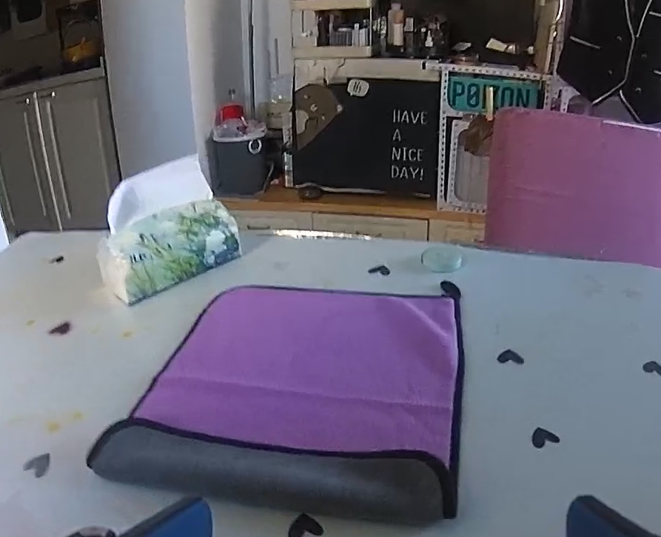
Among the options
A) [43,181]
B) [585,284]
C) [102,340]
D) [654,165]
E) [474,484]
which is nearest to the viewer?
[474,484]

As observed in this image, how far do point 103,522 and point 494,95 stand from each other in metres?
1.95

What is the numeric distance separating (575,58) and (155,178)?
1647 millimetres

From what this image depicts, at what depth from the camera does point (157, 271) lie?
667 millimetres

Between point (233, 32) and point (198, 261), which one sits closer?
point (198, 261)

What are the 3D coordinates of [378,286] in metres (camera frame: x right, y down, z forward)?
(0.059, 0.022, 0.677)

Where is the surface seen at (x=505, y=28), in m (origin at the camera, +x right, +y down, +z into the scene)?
(0.732, -1.096, 2.205)

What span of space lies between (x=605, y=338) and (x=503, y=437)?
21.4 cm

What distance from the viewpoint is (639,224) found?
1.76 metres

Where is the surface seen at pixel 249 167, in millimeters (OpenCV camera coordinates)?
(-365, -454, 2424)

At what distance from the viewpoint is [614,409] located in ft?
1.48

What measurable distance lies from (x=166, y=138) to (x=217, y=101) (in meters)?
0.30

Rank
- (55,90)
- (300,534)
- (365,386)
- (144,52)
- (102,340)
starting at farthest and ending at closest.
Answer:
(55,90) > (144,52) > (102,340) > (365,386) > (300,534)

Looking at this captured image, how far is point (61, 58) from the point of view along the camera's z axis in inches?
98.68

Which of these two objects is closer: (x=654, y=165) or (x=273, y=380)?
(x=273, y=380)

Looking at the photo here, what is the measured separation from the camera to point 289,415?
0.47 m

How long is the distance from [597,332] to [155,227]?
55.1 centimetres

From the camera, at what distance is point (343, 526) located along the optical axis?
365mm

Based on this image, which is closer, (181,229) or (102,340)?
(102,340)

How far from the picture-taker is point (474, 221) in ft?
7.17

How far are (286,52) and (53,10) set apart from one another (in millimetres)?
1446

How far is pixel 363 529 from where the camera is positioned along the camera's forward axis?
361 millimetres

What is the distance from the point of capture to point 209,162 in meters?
2.46
